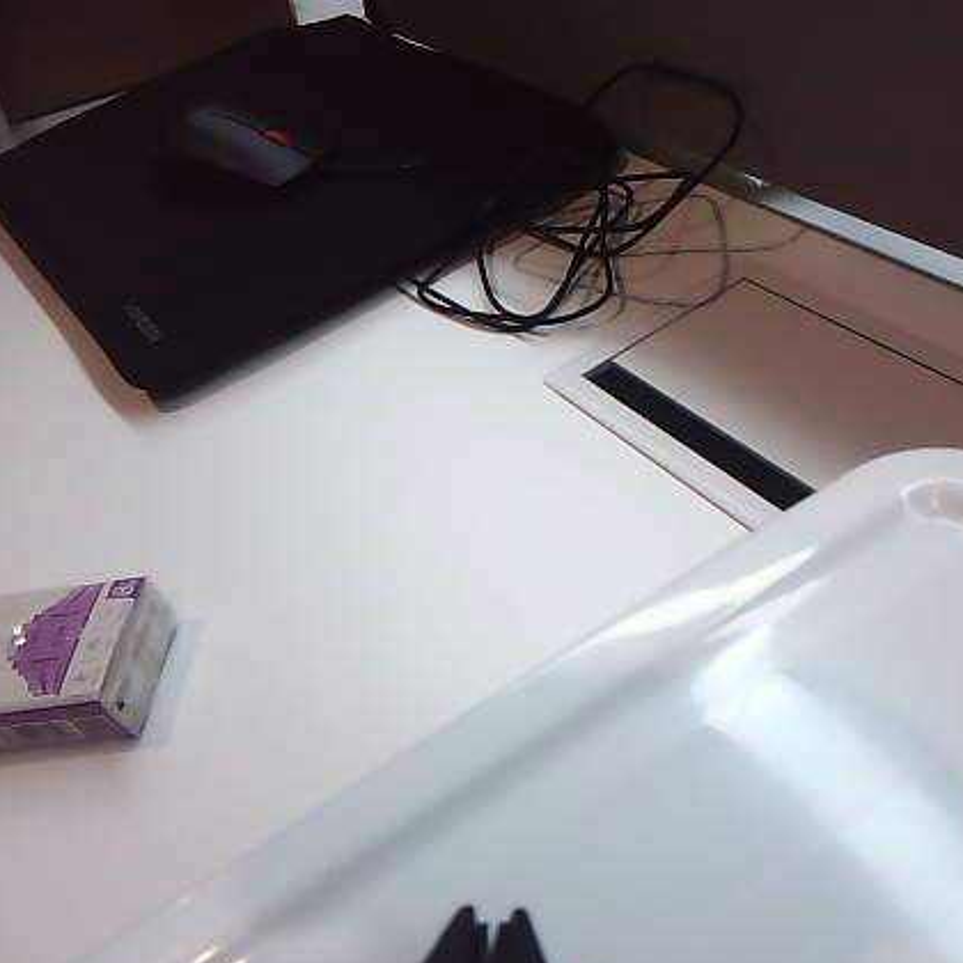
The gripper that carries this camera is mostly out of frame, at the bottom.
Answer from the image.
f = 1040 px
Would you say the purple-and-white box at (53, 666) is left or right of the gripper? left
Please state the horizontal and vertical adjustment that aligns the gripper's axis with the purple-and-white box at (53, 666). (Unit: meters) 0.170 left; 0.129 down
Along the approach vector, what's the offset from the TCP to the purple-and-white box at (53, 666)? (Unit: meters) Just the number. 0.204
